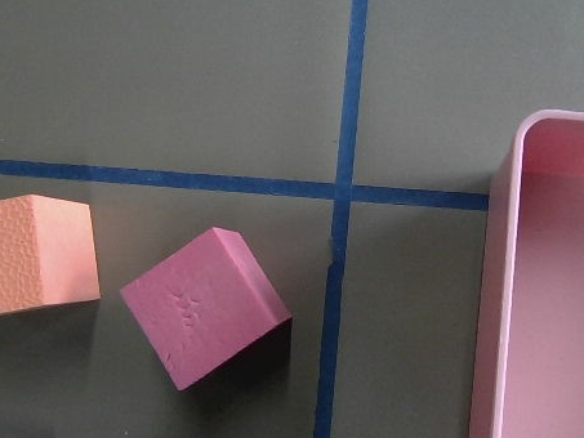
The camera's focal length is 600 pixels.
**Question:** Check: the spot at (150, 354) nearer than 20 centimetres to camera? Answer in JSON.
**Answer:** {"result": false}

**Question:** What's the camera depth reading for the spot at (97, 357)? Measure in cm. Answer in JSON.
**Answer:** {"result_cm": 37.8}

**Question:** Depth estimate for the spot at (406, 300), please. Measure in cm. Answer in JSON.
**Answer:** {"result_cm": 35.2}

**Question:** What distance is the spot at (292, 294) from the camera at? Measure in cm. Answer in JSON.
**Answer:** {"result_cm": 36.2}

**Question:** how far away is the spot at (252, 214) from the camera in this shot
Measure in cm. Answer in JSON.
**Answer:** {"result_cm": 36.9}

